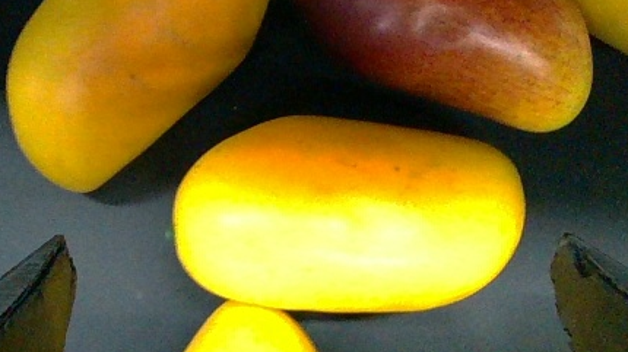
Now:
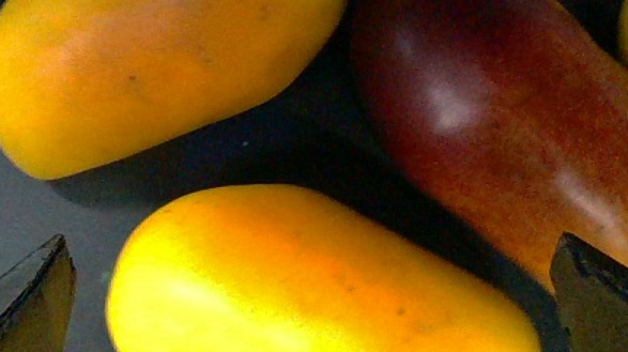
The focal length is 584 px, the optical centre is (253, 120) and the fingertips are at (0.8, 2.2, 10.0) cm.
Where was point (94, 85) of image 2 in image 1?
[105, 93]
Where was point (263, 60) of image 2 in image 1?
[227, 28]
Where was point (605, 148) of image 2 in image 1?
out of view
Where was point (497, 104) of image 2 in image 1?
out of view
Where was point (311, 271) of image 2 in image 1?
[320, 163]
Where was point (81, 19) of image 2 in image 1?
[78, 46]
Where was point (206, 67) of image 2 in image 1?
[185, 48]
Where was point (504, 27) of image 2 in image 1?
out of view
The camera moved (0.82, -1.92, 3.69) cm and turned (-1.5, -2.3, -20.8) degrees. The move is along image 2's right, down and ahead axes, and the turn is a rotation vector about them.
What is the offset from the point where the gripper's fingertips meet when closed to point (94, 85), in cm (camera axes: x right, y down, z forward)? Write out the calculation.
Same point in image 1: (105, 93)
Lens distortion: small
Corrected for the turn = (105, 93) rotated by (1.5, 2.3, 20.8) degrees = (151, 32)
Parallax in x = 151 - 94 = 57 px
Pixels from centre = 151 - 253 = -102 px
Depth = (focal length * move right - pixels from centre * move ahead) / parallax = (584 * 0.82 - (-102) * 3.69) / 57 = (478.88 - (-376.38)) / 57 = 855.26 / 57 = 15.0 cm
Right of the camera = (x - centre x) * depth / focal length = (94 - 253) * 15.0 / 584 = -4.1 cm
Down from the camera = (y - centre y) * depth / focal length = (85 - 120) * 15.0 / 584 = -0.9 cm
Offset = (right, down, depth) - fingertips = (-4.1, -0.9, 15.0) - (0.8, 2.2, 10.0) = (-4.9, -3.1, 5.0) cm
Between the fingers? no
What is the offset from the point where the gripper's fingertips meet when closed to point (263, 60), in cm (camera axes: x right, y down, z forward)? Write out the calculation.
Same point in image 1: (227, 28)
Lens distortion: small
Corrected for the turn = (227, 28) rotated by (1.5, 2.3, 20.8) degrees = (287, 14)
Parallax in y = 14 - 60 = -46 px
Pixels from centre = 14 - 120 = -106 px
Depth = (focal length * move down - pixels from centre * move ahead) / parallax = (584 * (-1.92) - (-106) * 3.69) / (-46) = (-1121.28 - (-391.14)) / (-46) = -730.14 / (-46) = 15.9 cm
Right of the camera = (x - centre x) * depth / focal length = (263 - 253) * 15.9 / 584 = 0.3 cm
Down from the camera = (y - centre y) * depth / focal length = (60 - 120) * 15.9 / 584 = -1.6 cm
Offset = (right, down, depth) - fingertips = (0.3, -1.6, 15.9) - (0.8, 2.2, 10.0) = (-0.5, -3.8, 5.9) cm
Between the fingers? no
